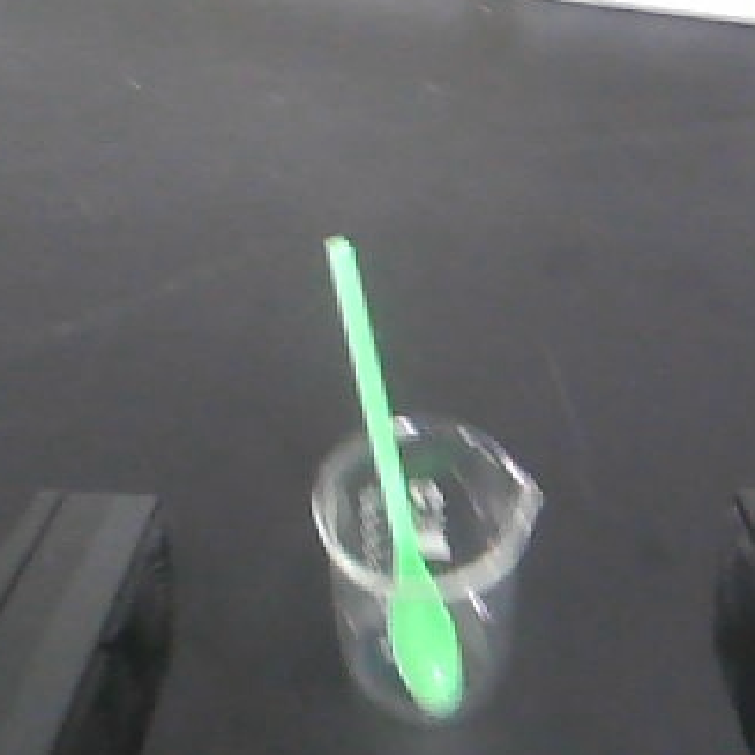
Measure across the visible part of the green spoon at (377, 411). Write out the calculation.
Actual size: about 12.1 cm
Opposite edges: (343, 239), (439, 717)
Apparent size = sqrt((439 - 343)^2 + (717 - 239)^2) = 488 px
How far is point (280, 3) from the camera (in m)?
0.57
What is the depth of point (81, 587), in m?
0.10
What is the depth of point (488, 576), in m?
0.25
